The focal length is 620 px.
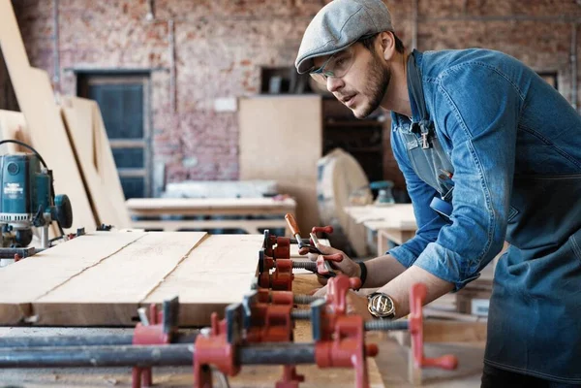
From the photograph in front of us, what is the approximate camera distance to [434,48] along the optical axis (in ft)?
23.1

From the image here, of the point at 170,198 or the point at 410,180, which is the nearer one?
the point at 410,180

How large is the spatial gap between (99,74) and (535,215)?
21.2 feet

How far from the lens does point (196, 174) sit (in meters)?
7.07

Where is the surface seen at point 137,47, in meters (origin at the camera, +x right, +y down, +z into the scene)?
(-1.74, -1.67, 7.01)

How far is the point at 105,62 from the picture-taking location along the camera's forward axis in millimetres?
7004

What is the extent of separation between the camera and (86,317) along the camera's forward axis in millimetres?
1025

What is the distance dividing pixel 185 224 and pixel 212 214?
27 cm

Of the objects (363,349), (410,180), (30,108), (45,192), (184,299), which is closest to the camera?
(363,349)

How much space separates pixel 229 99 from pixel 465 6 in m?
2.88

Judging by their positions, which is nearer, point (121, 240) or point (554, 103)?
point (554, 103)

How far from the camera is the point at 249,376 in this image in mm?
1097

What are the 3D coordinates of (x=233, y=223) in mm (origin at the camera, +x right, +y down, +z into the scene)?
(-461, 240, 5016)

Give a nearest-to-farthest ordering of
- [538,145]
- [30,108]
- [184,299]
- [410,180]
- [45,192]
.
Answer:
[184,299] < [538,145] < [410,180] < [45,192] < [30,108]

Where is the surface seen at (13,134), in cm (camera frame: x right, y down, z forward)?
(-134, -29, 298)

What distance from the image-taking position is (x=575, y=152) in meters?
1.40

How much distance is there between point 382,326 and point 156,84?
653cm

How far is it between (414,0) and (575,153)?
6.04m

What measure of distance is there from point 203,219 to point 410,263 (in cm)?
400

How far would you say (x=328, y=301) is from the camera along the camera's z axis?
972mm

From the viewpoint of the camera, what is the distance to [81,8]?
7.04 metres

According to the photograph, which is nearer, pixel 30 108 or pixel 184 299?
pixel 184 299

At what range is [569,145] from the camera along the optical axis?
1.40m
